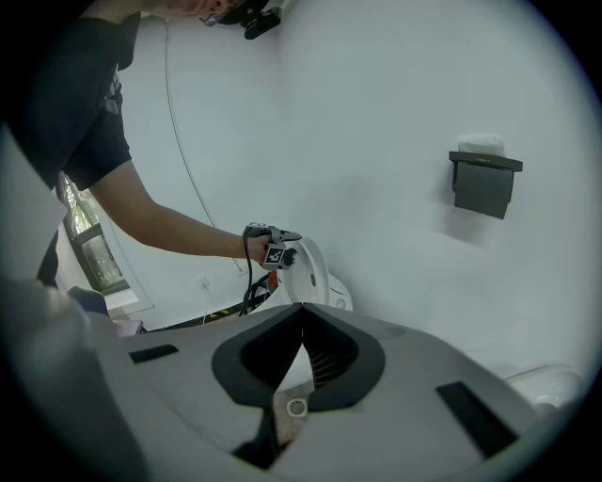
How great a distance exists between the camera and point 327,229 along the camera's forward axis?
35.57 inches

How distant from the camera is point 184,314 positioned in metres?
0.99

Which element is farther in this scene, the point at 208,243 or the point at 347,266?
the point at 347,266

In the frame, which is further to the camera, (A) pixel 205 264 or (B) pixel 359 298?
(A) pixel 205 264

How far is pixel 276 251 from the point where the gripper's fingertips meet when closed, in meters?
0.27

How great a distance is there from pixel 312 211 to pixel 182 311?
1436 mm

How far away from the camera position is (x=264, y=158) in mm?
1019

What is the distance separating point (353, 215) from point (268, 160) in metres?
0.80

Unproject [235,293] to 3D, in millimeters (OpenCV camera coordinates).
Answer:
(-618, 511, 1182)

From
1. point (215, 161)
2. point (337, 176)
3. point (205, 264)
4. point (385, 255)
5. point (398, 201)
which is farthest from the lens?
point (205, 264)

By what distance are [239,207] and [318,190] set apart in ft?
2.00

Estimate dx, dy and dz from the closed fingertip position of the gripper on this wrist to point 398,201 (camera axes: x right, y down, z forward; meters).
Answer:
(0.377, -0.191, 0.380)

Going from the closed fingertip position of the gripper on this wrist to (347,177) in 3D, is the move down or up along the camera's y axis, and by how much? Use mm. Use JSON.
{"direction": "up", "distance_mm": 356}

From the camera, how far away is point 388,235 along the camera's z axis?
0.56 m

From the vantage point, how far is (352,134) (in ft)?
1.84

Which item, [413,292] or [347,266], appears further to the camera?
[347,266]

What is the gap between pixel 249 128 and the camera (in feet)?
2.95

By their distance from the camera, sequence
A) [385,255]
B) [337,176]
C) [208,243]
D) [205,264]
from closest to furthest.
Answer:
[208,243], [385,255], [337,176], [205,264]

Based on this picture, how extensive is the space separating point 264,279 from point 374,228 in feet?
3.39

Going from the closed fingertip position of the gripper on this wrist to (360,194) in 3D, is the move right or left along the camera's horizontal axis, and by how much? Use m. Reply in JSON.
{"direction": "right", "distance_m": 0.281}

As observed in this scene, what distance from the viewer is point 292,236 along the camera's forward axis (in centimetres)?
48.1

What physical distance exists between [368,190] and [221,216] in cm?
99.4

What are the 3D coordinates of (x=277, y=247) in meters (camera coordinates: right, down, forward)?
(-0.069, 0.026, 0.371)

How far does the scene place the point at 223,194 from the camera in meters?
0.95

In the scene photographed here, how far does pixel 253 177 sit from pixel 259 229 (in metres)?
0.79

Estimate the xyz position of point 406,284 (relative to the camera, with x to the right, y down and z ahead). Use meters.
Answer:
(0.445, 0.204, 0.517)

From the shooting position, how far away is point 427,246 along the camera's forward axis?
423 millimetres
